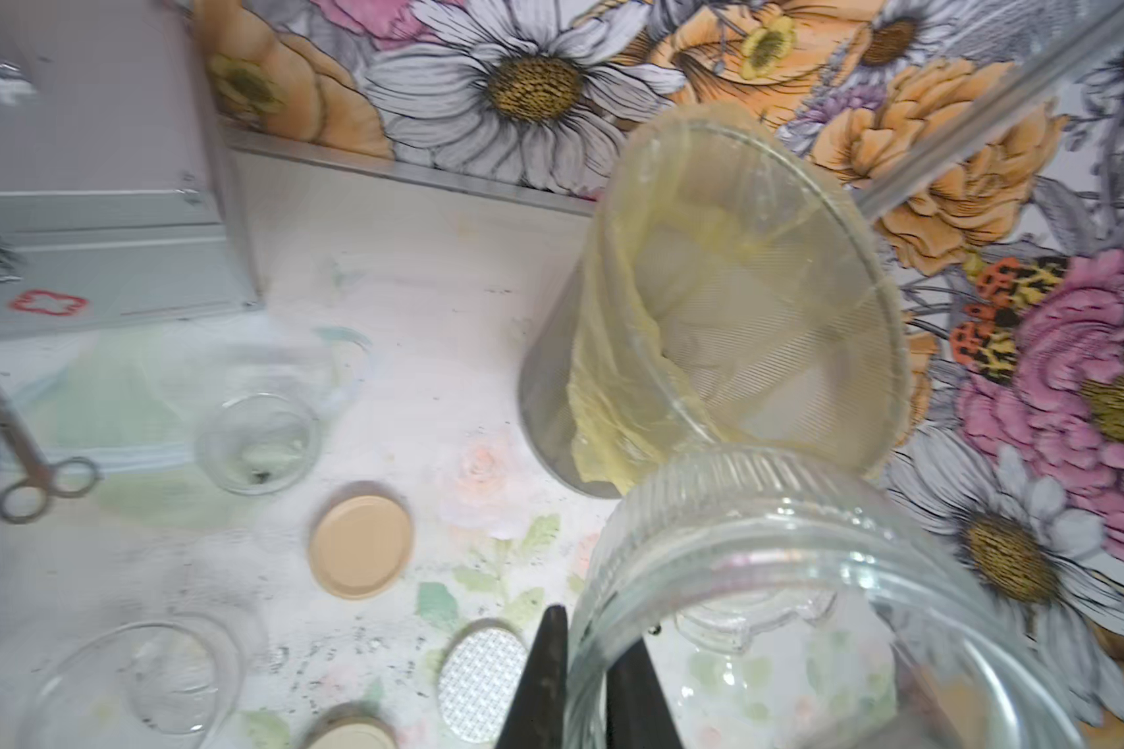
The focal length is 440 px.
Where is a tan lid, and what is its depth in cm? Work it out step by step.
Position in the image: (361, 541)
Endpoints: (322, 520), (399, 572)
Span in the image = √((399 - 322)² + (572 - 520)²) = 93 px
Physical span ≈ 7.8 cm
Distance = focal length × physical span / span in the image = 440 × 7.8 / 93 = 36.9 cm
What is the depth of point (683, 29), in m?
0.455
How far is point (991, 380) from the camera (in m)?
0.595
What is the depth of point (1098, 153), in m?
0.509
